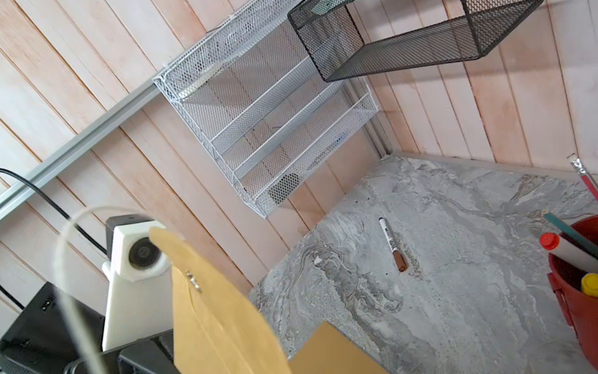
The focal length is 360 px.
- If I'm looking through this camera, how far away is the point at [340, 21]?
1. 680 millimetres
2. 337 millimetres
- 1
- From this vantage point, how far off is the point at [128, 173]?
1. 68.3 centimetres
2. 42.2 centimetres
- 1
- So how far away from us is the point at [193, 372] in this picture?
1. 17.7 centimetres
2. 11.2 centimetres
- 1
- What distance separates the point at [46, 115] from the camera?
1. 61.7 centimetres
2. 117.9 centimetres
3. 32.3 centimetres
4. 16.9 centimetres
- 1
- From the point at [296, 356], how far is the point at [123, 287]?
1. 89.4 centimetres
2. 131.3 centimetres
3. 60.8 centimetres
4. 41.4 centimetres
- 4
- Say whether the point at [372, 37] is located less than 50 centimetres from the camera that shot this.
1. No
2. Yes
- 1
